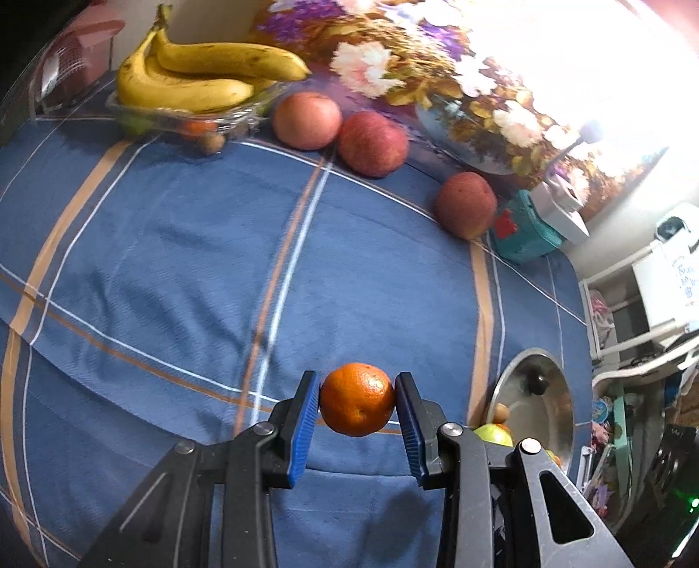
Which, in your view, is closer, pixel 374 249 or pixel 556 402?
pixel 374 249

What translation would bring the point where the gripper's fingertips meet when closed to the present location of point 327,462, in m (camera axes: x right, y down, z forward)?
(-0.018, 0.074, 0.035)

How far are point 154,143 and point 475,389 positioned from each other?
41.5 cm

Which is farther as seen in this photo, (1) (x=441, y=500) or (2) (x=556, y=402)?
(2) (x=556, y=402)

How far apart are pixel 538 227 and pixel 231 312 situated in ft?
1.158

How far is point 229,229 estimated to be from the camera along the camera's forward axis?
191 millimetres

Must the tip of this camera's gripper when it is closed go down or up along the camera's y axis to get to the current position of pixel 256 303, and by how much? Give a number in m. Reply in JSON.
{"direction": "up", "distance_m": 0.038}

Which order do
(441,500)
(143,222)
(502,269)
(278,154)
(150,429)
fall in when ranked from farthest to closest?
(502,269)
(278,154)
(441,500)
(143,222)
(150,429)

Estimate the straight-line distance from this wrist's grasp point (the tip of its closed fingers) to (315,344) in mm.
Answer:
67

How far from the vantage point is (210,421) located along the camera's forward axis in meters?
0.143

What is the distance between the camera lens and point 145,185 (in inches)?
6.59

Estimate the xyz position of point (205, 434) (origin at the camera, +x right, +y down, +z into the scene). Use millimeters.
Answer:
(-94, 81, 138)

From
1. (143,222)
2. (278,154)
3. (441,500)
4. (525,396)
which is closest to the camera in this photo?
(143,222)

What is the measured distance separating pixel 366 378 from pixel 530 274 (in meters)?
0.381

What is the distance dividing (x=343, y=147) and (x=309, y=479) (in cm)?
30.4

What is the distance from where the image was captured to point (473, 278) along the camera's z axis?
28.4 centimetres

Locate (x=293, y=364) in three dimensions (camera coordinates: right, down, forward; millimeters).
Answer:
(-42, 40, 180)

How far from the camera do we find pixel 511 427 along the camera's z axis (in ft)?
0.818

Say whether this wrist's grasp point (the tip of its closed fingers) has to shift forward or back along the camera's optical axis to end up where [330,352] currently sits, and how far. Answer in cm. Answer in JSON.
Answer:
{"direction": "forward", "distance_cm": 6.3}

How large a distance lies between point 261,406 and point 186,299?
91mm

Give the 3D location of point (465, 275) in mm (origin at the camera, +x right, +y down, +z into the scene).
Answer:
(124, -35, 279)

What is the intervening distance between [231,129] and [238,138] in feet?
0.063

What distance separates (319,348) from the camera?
19.1 cm

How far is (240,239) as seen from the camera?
0.192 meters

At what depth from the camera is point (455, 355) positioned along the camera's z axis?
237 mm

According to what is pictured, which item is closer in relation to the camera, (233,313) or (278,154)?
(233,313)

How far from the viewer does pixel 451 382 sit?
0.227 meters
